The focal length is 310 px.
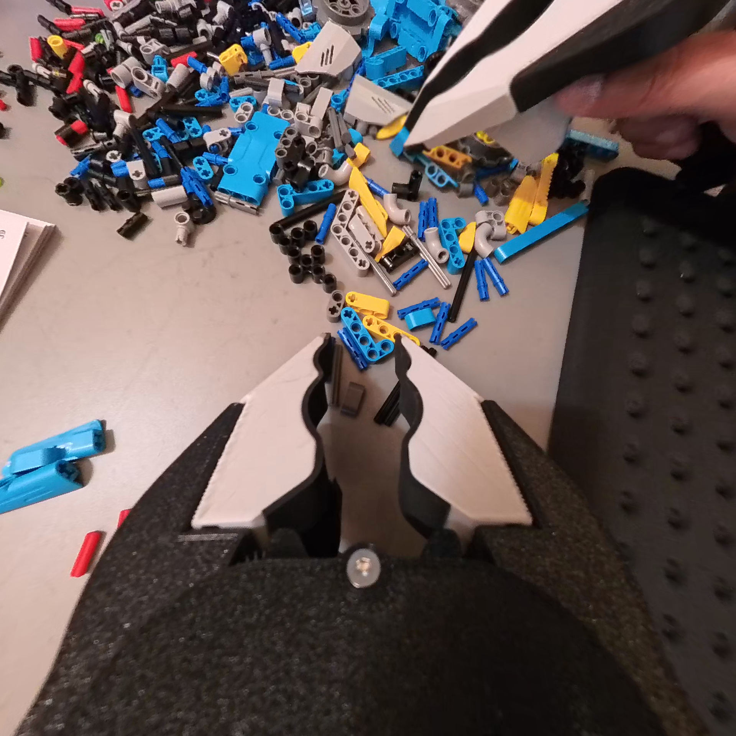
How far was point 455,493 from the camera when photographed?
68mm

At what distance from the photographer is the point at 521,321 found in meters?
0.175

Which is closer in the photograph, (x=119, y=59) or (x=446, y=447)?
(x=446, y=447)

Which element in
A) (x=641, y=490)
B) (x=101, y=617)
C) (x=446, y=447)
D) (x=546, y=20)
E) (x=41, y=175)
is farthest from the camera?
(x=41, y=175)

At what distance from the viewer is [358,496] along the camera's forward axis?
0.473ft

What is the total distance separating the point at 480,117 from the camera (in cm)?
13.9

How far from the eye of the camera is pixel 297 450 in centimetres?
7.7

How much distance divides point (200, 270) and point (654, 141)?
0.788 feet

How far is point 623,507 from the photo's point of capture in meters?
0.137

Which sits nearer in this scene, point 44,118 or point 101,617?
point 101,617

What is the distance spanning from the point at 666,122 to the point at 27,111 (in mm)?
330

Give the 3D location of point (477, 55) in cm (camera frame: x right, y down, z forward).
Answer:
(5.2, -14.9, 14.7)

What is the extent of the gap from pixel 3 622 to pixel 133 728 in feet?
0.494

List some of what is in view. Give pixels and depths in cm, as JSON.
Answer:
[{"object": "black studded mat", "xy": [657, 398], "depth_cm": 15.1}, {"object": "grey table", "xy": [139, 318], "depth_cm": 15.2}, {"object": "light-blue assembly", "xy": [43, 462], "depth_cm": 12.7}, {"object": "black axle", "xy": [388, 406], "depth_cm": 15.1}, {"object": "blue angled beam", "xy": [364, 338], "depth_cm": 15.8}]

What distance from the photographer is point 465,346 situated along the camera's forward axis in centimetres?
16.8

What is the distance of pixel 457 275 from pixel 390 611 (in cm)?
16.6

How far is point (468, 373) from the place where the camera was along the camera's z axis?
0.164 metres

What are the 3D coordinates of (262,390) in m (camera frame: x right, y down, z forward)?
(-0.033, 0.007, 0.098)
